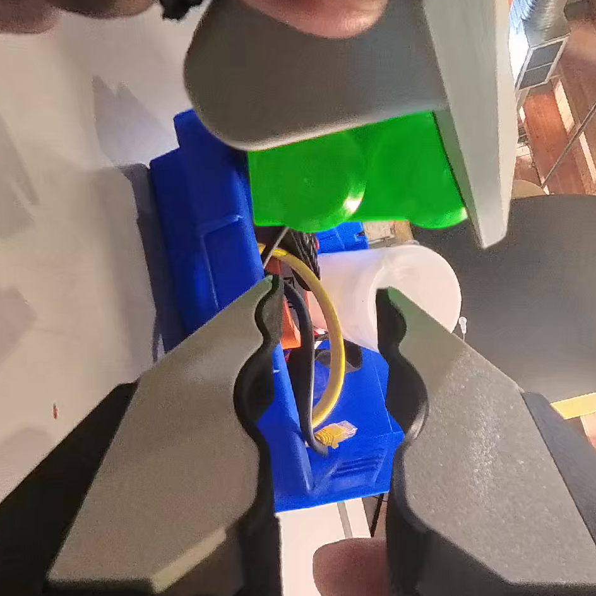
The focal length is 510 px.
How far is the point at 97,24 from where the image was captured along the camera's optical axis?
283 mm

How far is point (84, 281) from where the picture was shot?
0.20 metres

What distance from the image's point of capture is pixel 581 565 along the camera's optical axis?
61 mm

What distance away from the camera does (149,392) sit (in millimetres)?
93

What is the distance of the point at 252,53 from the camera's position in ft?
0.32

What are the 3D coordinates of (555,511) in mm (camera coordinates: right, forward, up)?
(37, 68, -31)

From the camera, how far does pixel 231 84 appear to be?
10.1 centimetres

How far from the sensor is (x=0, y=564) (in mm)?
65

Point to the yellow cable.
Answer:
[336, 355]

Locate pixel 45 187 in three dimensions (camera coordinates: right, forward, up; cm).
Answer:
(-8.9, 19.3, 3.8)

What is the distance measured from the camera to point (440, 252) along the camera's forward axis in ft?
2.24

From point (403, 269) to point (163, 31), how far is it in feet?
0.84

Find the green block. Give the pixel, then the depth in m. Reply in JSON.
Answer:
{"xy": [353, 178], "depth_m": 0.122}
